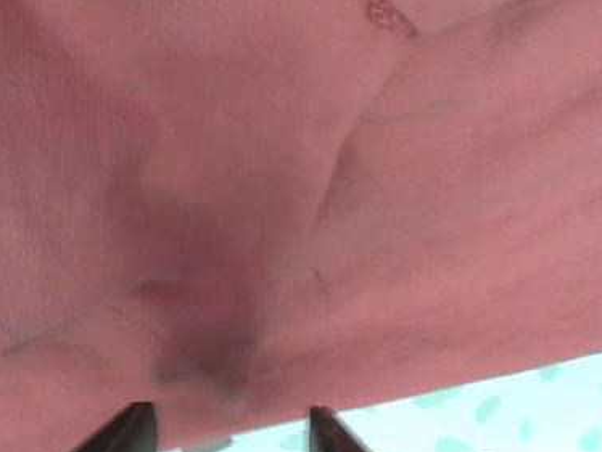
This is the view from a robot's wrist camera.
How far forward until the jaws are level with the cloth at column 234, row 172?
1.2 inches
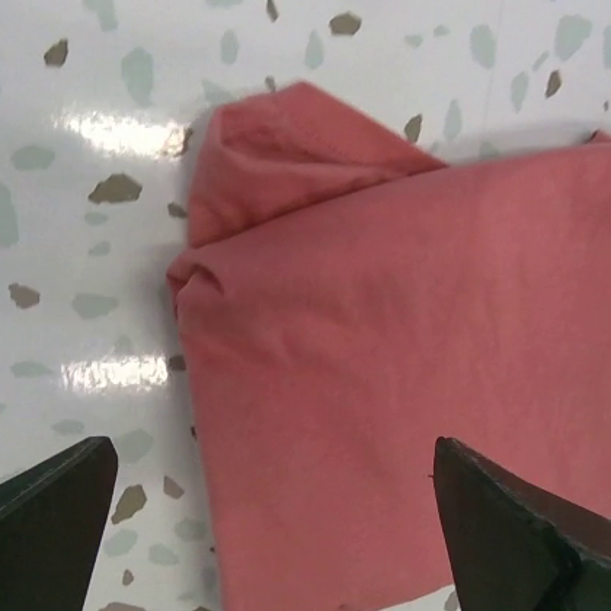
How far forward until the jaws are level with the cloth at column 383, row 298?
3.4 inches
